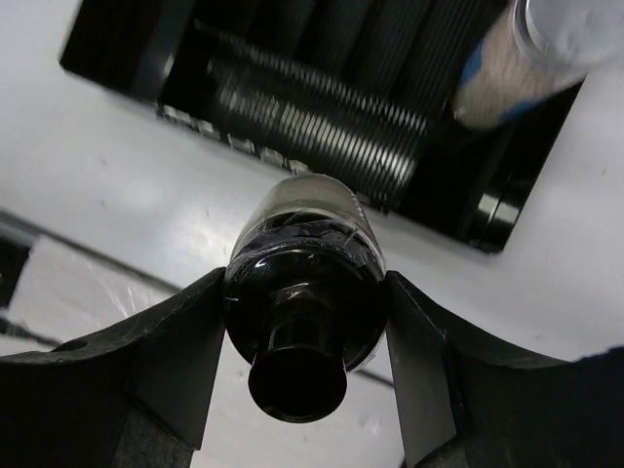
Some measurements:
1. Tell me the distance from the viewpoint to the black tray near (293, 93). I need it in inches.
Close to 13.2in.
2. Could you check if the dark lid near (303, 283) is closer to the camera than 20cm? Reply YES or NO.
YES
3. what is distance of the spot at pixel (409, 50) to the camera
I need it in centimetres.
Close to 32.3cm.
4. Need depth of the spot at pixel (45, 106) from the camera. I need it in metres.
About 0.360m from the camera.
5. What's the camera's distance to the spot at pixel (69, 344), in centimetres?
It's about 7.9cm away.
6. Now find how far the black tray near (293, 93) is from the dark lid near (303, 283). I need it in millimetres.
I get 255mm.
